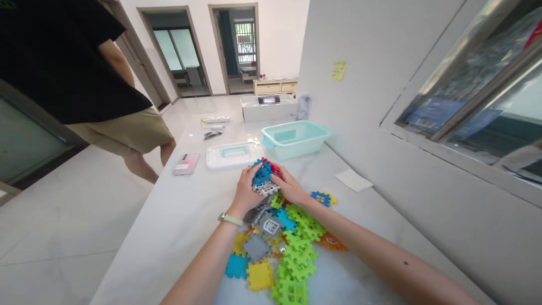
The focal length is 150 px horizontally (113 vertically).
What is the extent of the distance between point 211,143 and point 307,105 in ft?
1.869

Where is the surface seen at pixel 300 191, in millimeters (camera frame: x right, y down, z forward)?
(67, 119, 380)

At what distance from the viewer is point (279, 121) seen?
41.75 inches

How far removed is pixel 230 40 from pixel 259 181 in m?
7.335

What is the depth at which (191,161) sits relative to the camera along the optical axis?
0.610 metres

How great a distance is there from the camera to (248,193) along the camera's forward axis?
0.381m

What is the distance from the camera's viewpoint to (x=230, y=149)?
680 millimetres

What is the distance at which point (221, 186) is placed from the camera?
514mm

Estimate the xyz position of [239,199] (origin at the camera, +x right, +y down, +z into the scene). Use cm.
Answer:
(-8.0, 14.9, 37.9)

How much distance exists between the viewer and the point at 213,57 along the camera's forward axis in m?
3.057

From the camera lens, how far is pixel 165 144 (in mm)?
1072

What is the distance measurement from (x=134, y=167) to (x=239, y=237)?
1122 mm

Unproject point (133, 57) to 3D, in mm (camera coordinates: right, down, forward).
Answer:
(-2244, -2033, 2142)

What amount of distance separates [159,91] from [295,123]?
3.717m

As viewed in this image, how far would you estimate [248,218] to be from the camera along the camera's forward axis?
0.431m

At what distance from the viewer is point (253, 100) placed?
3.323 feet
